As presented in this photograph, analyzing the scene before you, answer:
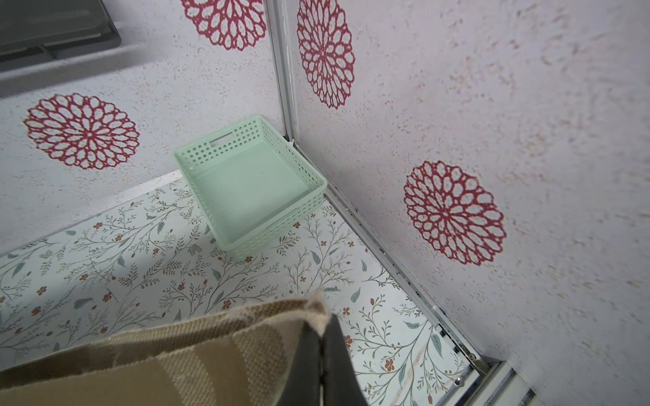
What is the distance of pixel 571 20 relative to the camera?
0.568 feet

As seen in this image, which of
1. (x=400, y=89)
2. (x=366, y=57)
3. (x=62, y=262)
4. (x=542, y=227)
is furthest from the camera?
(x=62, y=262)

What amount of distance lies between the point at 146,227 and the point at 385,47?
0.624 metres

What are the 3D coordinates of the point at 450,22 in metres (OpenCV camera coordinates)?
(0.138, -0.178, 0.244)

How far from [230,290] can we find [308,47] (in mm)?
507

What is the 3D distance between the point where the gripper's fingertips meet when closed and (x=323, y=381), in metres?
0.027

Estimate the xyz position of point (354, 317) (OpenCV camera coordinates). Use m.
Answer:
(0.061, 0.206, 0.424)

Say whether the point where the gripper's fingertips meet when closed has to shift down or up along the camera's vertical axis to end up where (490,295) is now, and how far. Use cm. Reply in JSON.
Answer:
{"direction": "down", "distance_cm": 8.9}

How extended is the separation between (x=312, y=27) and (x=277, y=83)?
0.237 m

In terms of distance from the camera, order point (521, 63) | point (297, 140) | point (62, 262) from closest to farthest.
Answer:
point (521, 63) < point (62, 262) < point (297, 140)

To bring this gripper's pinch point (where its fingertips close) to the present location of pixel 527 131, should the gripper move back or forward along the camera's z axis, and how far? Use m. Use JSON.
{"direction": "forward", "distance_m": 0.132}

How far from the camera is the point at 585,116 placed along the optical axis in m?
0.188

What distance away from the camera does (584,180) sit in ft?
0.673

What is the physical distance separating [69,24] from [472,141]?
1.918 ft

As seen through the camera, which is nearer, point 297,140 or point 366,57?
point 366,57

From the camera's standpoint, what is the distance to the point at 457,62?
256mm

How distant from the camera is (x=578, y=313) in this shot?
0.257 metres

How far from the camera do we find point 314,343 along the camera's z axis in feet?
0.248

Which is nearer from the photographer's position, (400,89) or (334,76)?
(400,89)

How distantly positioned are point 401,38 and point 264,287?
45.6cm

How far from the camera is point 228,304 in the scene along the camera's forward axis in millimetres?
442

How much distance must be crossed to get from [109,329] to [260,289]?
0.919ft

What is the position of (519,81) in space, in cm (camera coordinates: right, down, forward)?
(18.8, -10.5, 21.5)

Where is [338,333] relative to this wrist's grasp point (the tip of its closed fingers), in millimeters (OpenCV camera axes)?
(5, -6, -14)

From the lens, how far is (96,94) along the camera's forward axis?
46.7 cm

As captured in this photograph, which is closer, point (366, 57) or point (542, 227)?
point (542, 227)

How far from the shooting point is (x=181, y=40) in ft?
1.609
